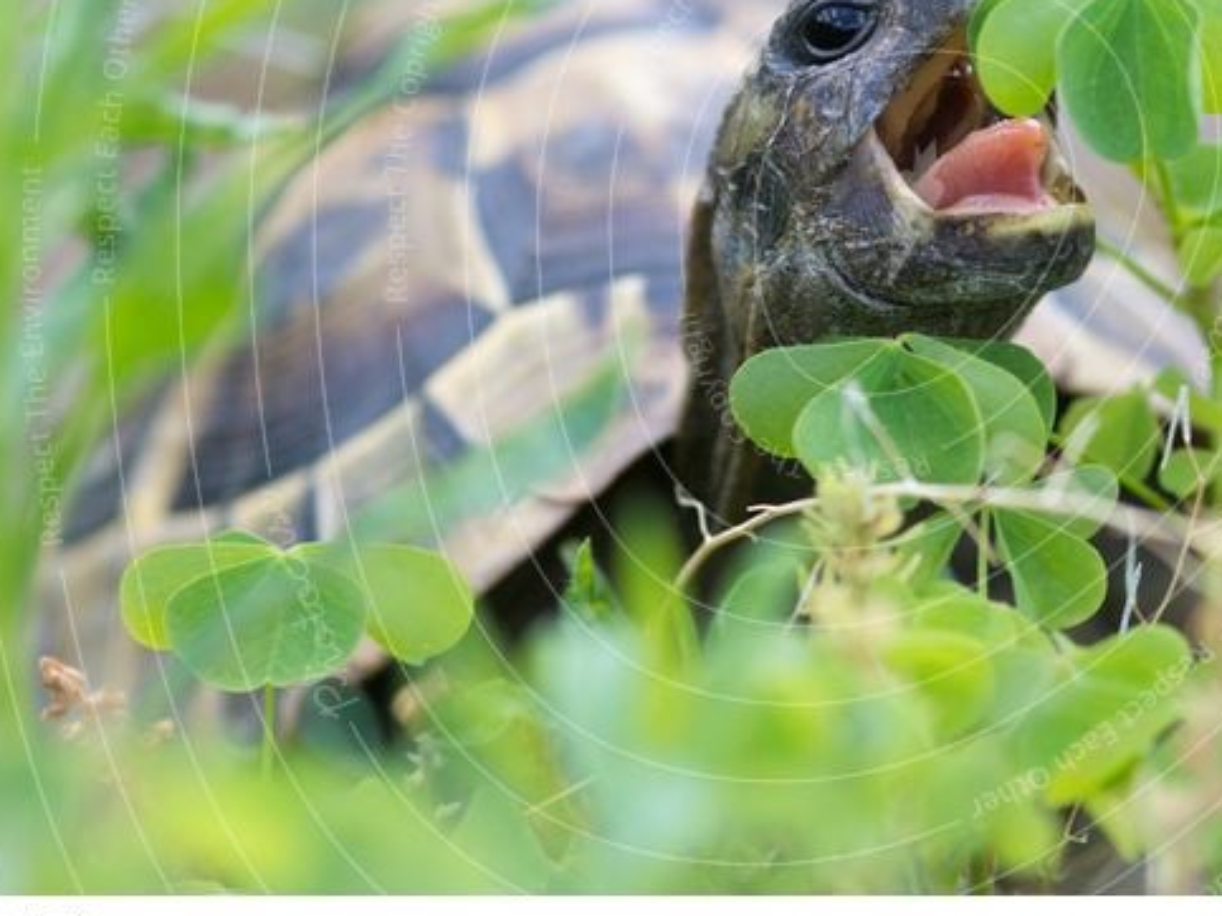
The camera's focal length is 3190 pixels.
**how far away is the tortoise shell at [499, 297] from the camera in this shot
(in inches) A rough figure will do. Format: JSON**
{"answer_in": 12}

